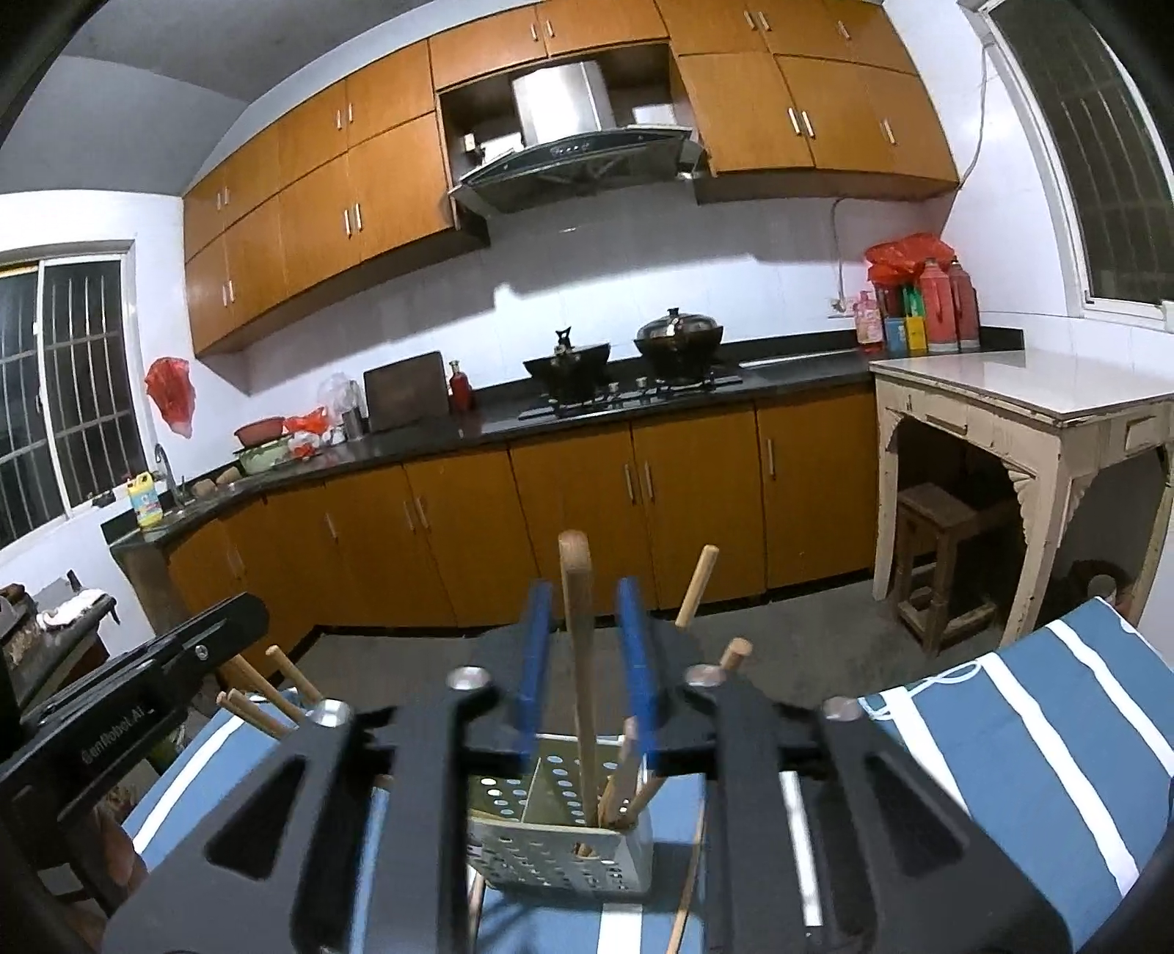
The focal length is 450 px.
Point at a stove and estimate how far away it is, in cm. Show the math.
Position in the image: (642, 392)
Opposite edges: (521, 412), (741, 376)
Apparent size = sqrt((741 - 521)^2 + (412 - 376)^2) = 223 px
True size ≈ 78.7 cm
Distance from the camera = focal length * true size / apparent size = 450 * 78.7 / 223 = 158.8 cm
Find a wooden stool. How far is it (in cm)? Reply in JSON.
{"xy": [923, 505], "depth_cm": 100.0}
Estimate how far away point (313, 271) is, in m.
1.492
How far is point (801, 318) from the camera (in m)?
1.701
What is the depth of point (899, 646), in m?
1.070
